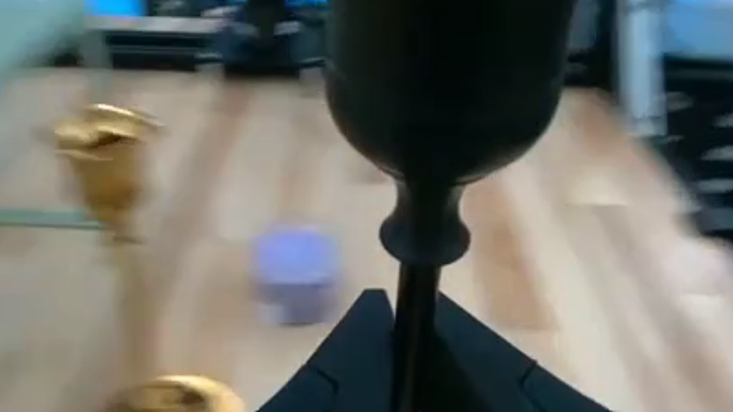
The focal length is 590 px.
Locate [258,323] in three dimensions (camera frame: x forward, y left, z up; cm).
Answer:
(34.9, 6.5, -7.0)

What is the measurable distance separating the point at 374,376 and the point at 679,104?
2.357 ft

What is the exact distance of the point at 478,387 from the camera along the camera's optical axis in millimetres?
69

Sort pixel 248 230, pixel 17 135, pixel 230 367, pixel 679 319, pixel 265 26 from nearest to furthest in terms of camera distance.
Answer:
pixel 230 367
pixel 679 319
pixel 248 230
pixel 17 135
pixel 265 26

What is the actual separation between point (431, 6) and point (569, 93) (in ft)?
2.116

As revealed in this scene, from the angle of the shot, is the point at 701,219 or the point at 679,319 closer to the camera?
the point at 679,319

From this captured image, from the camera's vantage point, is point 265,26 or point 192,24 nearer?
point 265,26

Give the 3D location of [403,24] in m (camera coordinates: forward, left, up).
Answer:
(0.067, -0.004, 0.020)

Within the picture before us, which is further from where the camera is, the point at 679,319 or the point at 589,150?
the point at 589,150

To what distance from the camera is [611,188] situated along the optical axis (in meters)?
0.496

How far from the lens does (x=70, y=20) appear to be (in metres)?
0.314

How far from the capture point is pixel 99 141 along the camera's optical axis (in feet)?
0.604

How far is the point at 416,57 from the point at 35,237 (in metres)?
0.415

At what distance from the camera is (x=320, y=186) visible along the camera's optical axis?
1.569 ft

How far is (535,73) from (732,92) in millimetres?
725

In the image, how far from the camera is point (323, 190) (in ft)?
1.553

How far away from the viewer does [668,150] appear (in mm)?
562

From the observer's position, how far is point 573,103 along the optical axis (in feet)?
2.114

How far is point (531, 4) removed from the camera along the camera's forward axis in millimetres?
66

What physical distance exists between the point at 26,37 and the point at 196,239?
0.172 m

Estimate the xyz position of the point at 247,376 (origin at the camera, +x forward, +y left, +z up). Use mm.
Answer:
(316, 65, -92)

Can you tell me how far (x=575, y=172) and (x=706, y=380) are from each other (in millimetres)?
227

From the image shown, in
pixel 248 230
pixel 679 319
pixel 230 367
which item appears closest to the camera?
pixel 230 367
